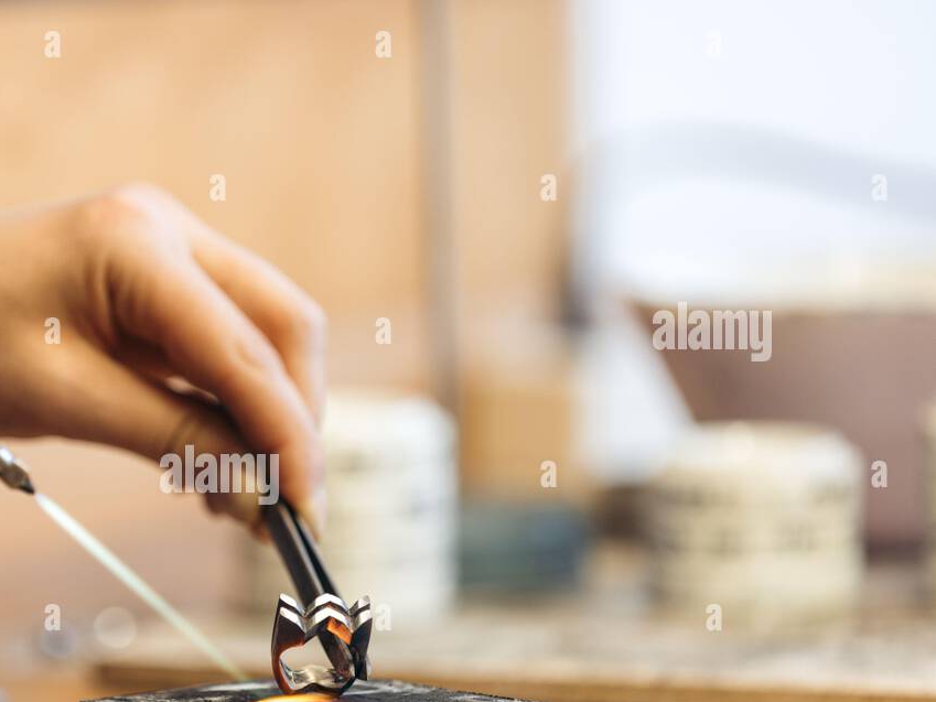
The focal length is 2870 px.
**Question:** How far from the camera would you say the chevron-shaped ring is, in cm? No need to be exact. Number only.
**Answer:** 62

